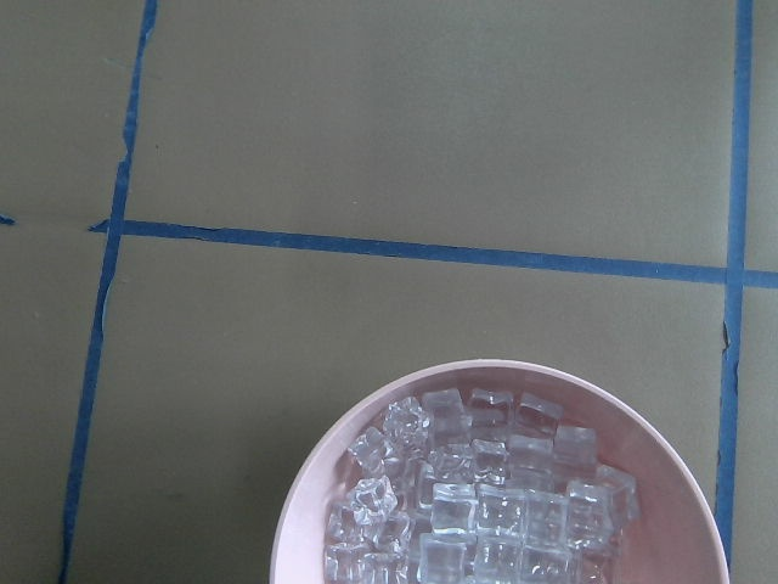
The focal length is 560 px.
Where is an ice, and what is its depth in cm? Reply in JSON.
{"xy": [455, 501], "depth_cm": 29.6}
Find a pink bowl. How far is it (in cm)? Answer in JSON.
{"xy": [674, 544], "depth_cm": 27.3}
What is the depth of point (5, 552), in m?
0.368
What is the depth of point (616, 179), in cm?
35.9
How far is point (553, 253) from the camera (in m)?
0.358
